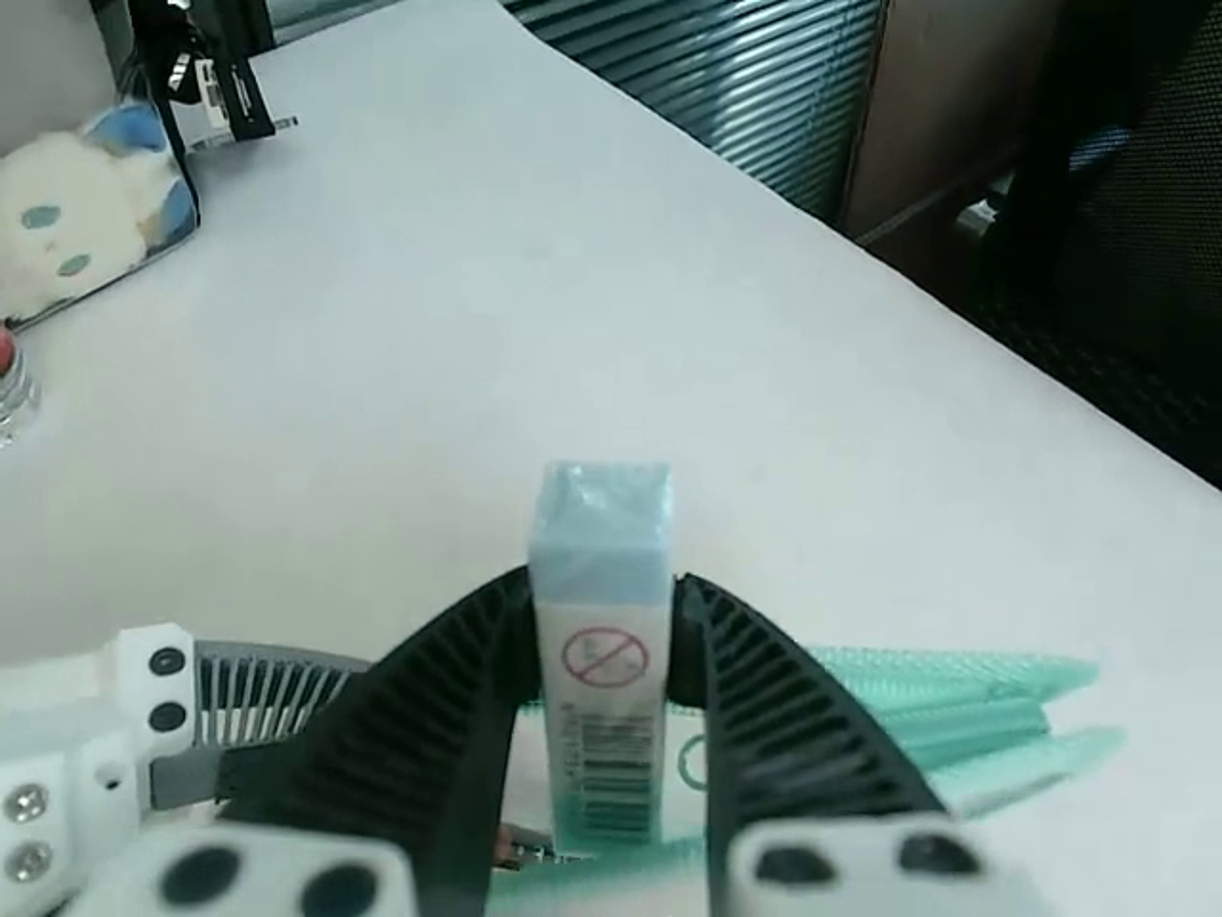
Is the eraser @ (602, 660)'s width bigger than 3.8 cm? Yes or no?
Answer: No.
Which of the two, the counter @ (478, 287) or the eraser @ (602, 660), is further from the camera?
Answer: The counter.
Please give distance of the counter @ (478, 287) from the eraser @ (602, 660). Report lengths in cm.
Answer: 38.3 cm.
